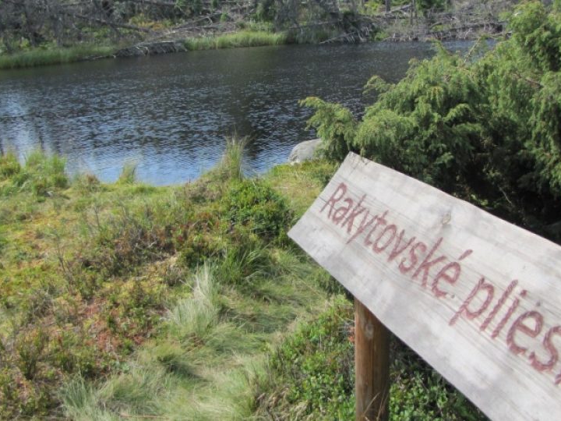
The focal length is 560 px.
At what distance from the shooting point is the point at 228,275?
188 inches

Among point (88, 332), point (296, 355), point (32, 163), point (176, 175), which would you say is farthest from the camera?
point (176, 175)

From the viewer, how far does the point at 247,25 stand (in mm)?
41095

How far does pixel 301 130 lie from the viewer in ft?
48.3

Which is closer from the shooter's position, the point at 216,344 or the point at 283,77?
the point at 216,344

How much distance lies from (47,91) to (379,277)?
23.5m

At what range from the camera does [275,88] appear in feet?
68.4

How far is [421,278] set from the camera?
1.82 metres

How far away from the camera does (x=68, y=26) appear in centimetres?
3728

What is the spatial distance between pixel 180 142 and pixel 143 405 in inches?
453

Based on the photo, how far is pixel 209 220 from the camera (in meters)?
5.62

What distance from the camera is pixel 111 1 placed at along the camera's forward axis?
4238 cm

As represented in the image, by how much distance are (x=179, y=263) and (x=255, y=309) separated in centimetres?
93

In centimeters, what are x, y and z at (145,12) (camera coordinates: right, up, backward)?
(-1059, 1551, -4426)

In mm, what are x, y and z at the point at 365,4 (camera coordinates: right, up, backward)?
(7222, 17426, -46778)

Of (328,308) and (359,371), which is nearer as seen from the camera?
(359,371)

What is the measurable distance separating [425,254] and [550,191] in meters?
2.18

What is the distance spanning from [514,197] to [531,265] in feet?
9.01

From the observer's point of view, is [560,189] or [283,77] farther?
[283,77]

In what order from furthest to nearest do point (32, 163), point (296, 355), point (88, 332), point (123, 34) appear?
1. point (123, 34)
2. point (32, 163)
3. point (88, 332)
4. point (296, 355)

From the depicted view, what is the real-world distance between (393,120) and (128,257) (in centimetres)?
276

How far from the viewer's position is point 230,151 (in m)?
8.14

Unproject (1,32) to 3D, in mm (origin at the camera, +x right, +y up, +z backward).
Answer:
(-17052, 10886, -34862)
